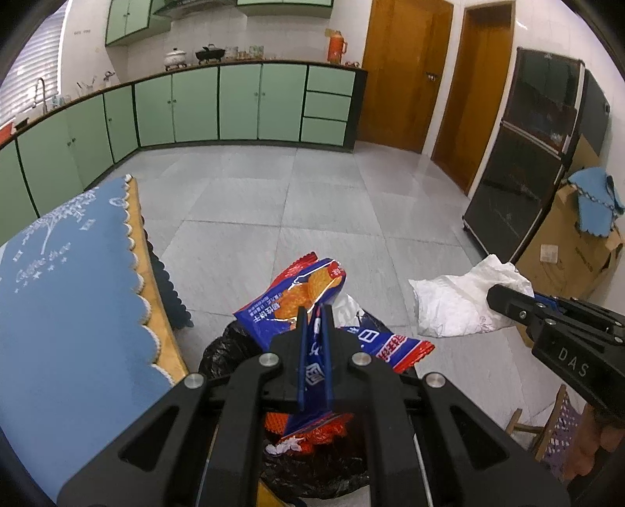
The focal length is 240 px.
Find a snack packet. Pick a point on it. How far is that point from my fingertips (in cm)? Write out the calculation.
Where the fingertips would meet: at (313, 317), depth ≈ 13.1 cm
Snack packet: at (311, 280), depth ≈ 14.0 cm
Ahead = object depth - fingertip depth = 14.0 - 13.1 = 0.9 cm
Right of the fingertips ≈ -0.1 cm
Down from the fingertips ≈ -2.0 cm
Distance = √(ahead² + right² + down²) = √(0.9² + (-0.1)² + (-2.0)²) = 2.2 cm
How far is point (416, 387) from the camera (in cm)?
6.4
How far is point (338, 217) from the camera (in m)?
1.20
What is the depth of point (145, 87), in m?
1.39
